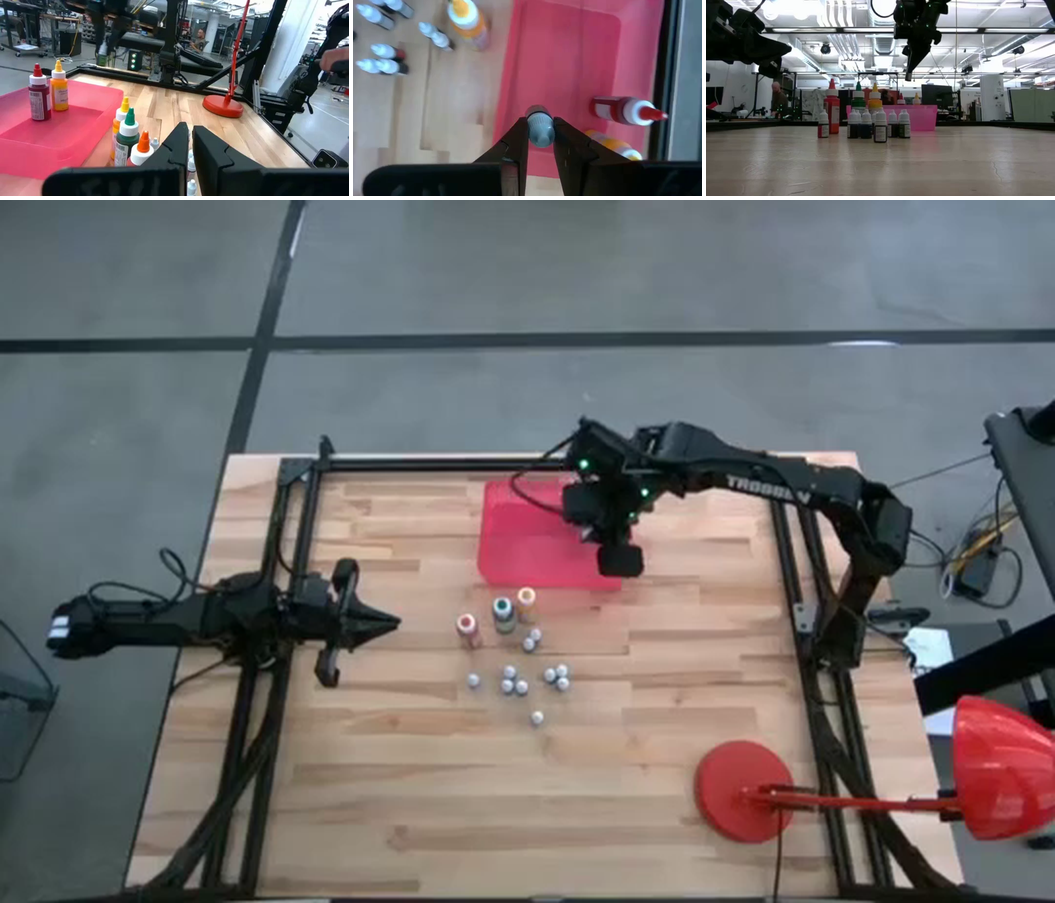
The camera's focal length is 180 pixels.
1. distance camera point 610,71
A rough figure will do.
Around 0.28 metres.
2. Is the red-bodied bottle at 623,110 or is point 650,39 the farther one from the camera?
Point 650,39.
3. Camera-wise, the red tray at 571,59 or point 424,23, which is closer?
Point 424,23.
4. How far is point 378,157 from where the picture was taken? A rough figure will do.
Around 0.25 metres.
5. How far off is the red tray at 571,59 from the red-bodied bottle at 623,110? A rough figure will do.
Around 0.12 metres.
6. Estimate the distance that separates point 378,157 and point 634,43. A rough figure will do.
Around 0.43 metres.
